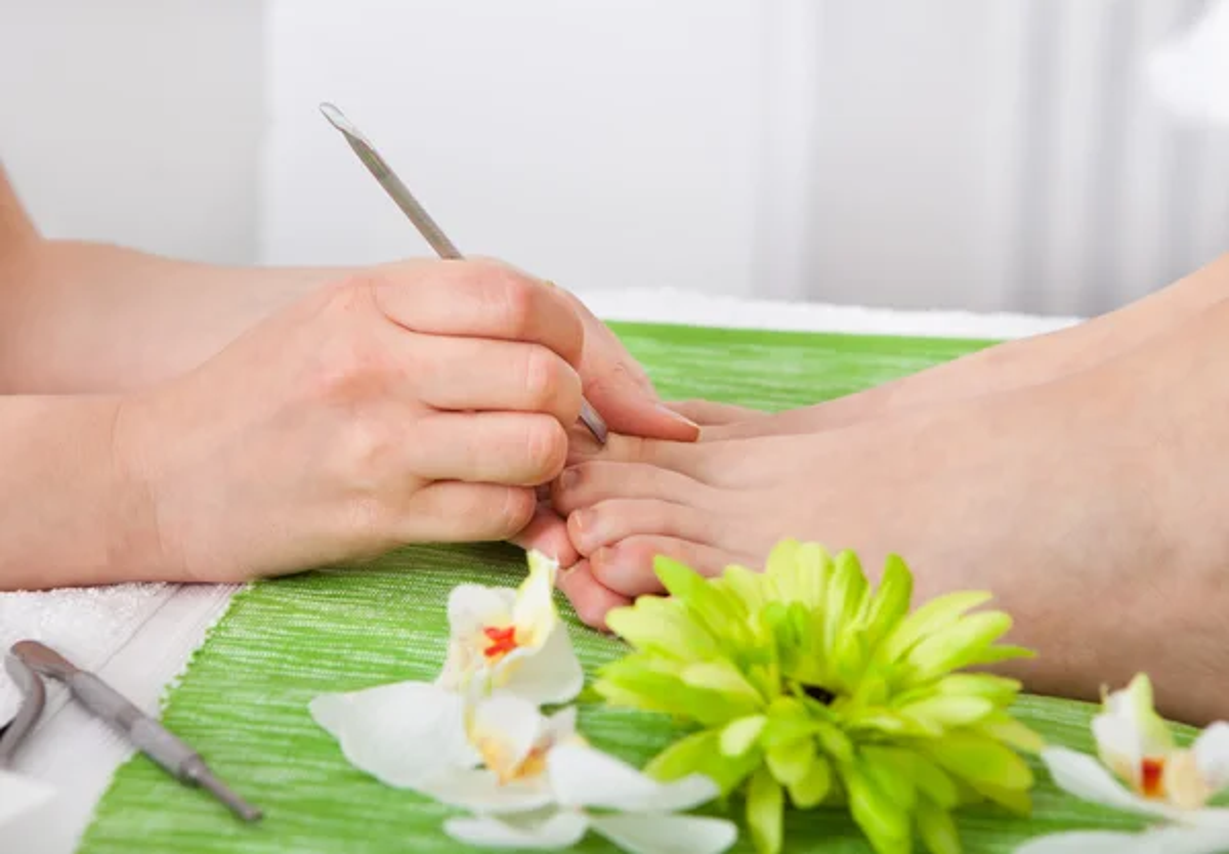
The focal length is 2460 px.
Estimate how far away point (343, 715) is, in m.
0.628
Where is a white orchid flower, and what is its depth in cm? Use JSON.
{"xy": [449, 742], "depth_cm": 60.9}
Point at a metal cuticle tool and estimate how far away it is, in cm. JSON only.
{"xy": [422, 224], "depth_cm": 75.1}
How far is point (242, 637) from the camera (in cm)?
70.3
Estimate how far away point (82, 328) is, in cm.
88.3
